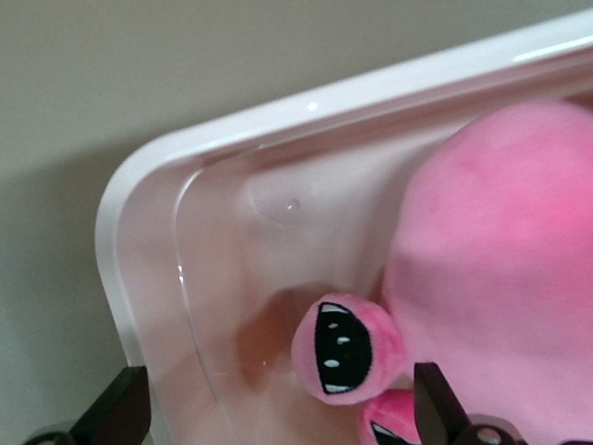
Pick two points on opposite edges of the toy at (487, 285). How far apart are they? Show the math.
Actual size ≈ 13.6 cm
Edge pixels: (487, 115), (487, 414)
Size in the image = 414 − 115 = 299 px
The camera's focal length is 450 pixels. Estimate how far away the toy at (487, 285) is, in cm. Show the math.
Depth = focal length × actual size / size in the image = 450 × 13.6 / 299 = 20.5 cm
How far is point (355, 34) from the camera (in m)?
0.31
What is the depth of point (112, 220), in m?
0.21
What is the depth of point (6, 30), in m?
0.37
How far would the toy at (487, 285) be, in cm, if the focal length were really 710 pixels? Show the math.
Depth = focal length × actual size / size in the image = 710 × 13.6 / 299 = 32.3 cm
